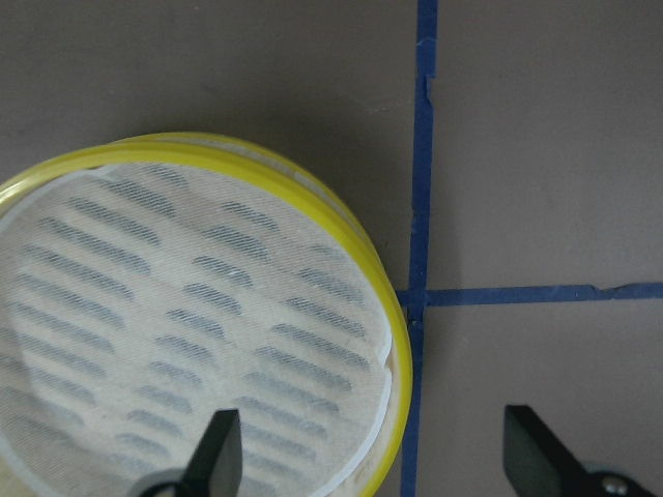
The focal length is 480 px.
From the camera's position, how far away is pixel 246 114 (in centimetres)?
24.1

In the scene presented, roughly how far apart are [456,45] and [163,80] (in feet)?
0.474

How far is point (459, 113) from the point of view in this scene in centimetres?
24.6

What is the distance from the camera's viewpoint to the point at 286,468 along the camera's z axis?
0.881ft

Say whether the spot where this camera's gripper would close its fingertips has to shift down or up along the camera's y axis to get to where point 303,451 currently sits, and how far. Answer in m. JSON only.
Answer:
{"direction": "down", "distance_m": 0.055}

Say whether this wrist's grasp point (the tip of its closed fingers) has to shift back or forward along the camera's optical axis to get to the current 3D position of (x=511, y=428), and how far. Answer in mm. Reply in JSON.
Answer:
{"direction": "back", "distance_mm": 18}

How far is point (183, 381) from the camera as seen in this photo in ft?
0.829

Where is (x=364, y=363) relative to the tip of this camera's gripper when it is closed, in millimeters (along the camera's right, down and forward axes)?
(4, 2, 88)

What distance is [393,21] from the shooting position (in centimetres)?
23.2

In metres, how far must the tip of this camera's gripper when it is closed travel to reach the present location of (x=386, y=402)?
0.093

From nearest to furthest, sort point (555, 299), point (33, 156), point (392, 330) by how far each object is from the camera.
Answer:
1. point (392, 330)
2. point (33, 156)
3. point (555, 299)

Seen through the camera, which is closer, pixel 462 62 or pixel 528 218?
pixel 462 62

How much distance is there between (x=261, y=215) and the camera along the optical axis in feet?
0.736

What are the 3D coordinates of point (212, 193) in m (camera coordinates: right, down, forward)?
(-0.055, -0.025, 0.221)

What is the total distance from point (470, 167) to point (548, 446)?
0.163 meters

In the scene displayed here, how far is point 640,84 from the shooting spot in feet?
0.806

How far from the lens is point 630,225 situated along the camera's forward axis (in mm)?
266

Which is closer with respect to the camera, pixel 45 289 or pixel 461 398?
pixel 45 289

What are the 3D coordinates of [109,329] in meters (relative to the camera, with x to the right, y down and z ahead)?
(-0.113, 0.041, 0.242)

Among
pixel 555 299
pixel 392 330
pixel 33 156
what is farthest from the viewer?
pixel 555 299

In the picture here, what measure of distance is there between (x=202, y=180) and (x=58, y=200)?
67mm

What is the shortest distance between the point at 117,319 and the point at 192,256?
0.052 meters

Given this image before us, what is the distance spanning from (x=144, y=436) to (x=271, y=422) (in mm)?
69

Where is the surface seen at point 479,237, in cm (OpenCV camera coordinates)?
(8.0, -0.6, 26.4)

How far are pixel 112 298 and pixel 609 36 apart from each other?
0.279 metres

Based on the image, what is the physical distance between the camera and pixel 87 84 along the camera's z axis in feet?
0.766

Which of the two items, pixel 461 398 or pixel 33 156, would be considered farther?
pixel 461 398
